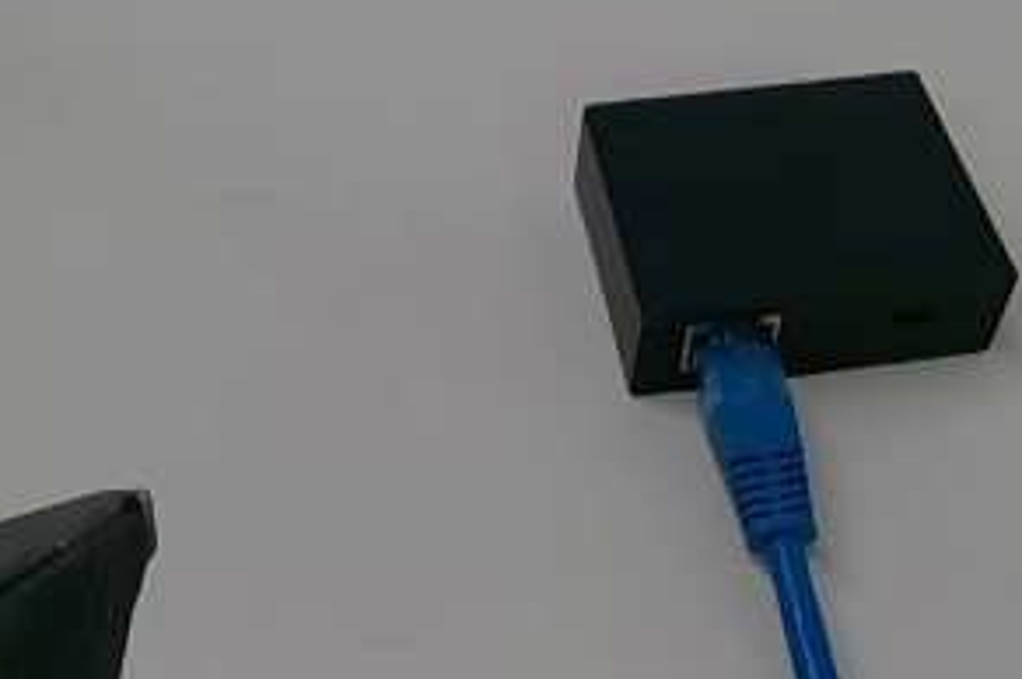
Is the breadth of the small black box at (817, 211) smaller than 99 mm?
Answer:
Yes
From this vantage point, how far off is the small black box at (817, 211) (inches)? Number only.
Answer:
8
